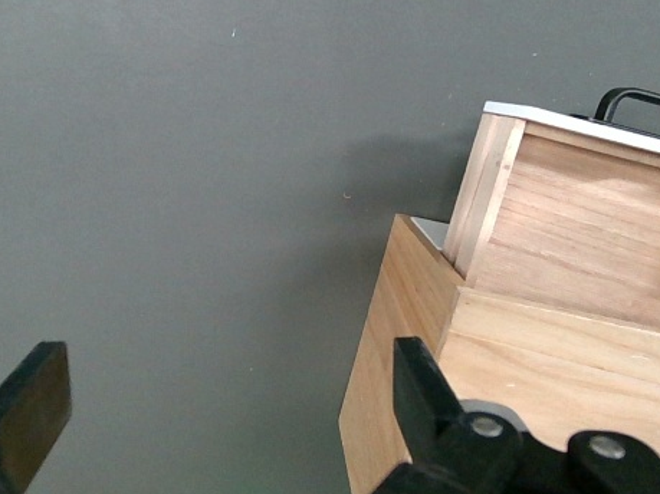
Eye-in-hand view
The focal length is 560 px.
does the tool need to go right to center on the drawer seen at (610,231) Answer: yes
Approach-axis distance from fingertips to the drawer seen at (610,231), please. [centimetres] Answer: 30.4 cm
